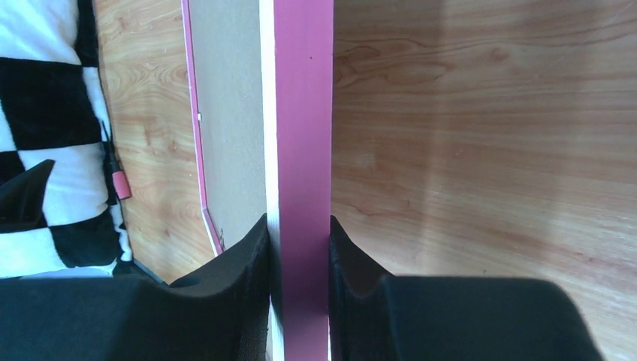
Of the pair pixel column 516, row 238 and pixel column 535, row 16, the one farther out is pixel column 516, row 238.
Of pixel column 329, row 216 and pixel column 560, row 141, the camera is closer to pixel column 329, row 216.
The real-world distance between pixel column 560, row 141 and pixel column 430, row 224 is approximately 9.7 cm.
